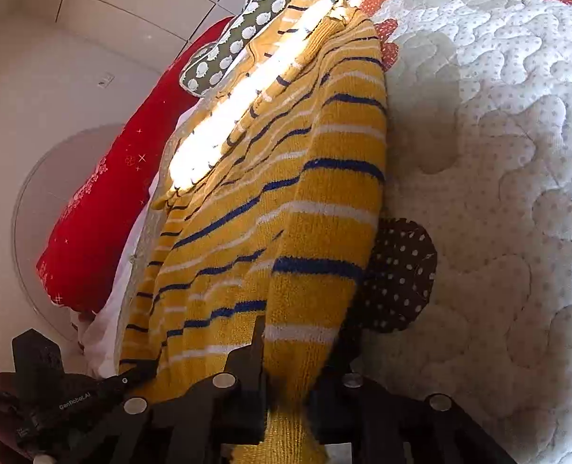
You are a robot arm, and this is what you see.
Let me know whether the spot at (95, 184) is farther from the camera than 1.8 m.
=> no
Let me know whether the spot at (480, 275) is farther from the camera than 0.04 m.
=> yes
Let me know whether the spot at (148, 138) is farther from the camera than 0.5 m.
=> yes
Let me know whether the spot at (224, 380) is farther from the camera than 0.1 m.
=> no
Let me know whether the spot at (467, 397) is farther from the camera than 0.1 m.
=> no
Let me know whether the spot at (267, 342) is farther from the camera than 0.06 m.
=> yes
